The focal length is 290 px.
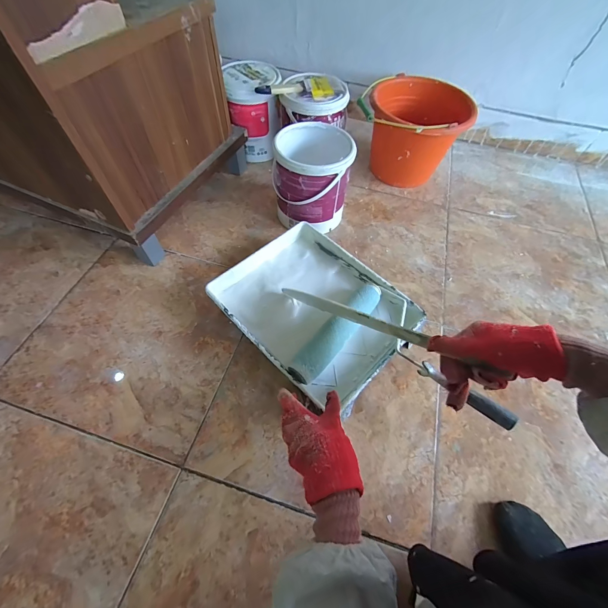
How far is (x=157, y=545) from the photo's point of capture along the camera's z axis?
1.373 feet

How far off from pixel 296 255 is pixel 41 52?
1.574ft

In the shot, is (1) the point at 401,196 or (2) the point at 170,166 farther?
(1) the point at 401,196

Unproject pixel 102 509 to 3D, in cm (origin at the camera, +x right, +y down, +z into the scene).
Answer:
(-30.5, 31.2, 43.7)

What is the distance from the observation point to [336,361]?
53.9 cm

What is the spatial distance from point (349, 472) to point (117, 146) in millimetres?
627

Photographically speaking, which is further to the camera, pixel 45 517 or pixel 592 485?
pixel 592 485

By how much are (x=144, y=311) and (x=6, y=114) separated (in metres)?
0.37

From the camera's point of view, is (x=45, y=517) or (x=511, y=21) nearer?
(x=45, y=517)

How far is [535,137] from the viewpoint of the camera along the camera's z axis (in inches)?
37.51

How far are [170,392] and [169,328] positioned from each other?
0.441ft

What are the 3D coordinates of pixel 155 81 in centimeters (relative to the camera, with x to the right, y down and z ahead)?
(-26.7, -40.0, 51.9)

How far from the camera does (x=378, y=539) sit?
434mm

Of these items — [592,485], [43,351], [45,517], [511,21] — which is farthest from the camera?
[511,21]

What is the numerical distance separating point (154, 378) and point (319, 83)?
2.612 feet

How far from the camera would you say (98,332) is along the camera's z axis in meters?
0.59

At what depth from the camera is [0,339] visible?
22.63 inches

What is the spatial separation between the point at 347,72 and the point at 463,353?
1.05 m

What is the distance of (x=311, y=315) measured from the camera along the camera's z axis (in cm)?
58.2

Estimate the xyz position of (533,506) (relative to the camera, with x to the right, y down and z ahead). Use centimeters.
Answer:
(36.9, 32.6, 46.5)

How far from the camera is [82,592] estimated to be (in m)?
0.39

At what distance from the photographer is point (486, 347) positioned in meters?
0.34

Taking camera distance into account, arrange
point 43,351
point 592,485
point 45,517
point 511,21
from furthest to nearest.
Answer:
point 511,21 > point 43,351 > point 592,485 > point 45,517
